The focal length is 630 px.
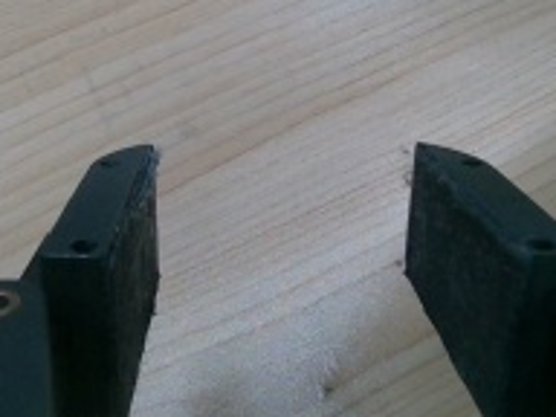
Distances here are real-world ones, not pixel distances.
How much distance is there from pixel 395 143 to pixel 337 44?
0.04 metres

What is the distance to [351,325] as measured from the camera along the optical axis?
0.15m

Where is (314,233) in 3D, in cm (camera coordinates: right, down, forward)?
(0.9, 0.6, 16.3)

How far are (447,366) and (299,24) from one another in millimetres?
112

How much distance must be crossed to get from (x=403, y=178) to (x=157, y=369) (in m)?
0.08

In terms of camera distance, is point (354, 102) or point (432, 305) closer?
point (432, 305)

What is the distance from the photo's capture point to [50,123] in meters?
0.18

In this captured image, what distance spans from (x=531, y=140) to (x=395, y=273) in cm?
5.5

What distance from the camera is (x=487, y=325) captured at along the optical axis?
0.274ft

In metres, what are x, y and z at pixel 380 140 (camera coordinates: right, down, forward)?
(0.028, -0.019, 0.176)

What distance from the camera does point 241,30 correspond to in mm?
199

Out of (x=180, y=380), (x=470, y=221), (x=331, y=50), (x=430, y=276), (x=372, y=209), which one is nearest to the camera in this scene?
(x=470, y=221)

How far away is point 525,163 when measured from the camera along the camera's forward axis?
17.1 cm

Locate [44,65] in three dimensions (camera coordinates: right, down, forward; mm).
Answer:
(-76, -46, 194)

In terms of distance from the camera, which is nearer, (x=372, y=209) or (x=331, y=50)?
(x=372, y=209)

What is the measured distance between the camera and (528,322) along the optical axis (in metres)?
0.08

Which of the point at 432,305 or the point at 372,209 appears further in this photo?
the point at 372,209

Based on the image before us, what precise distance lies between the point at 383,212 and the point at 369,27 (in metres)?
0.07

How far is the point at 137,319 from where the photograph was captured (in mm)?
88

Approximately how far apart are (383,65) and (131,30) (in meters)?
0.08

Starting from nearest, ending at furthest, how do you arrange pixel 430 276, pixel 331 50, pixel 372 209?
pixel 430 276 → pixel 372 209 → pixel 331 50

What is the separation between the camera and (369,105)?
182mm

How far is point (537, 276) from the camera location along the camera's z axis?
0.245ft
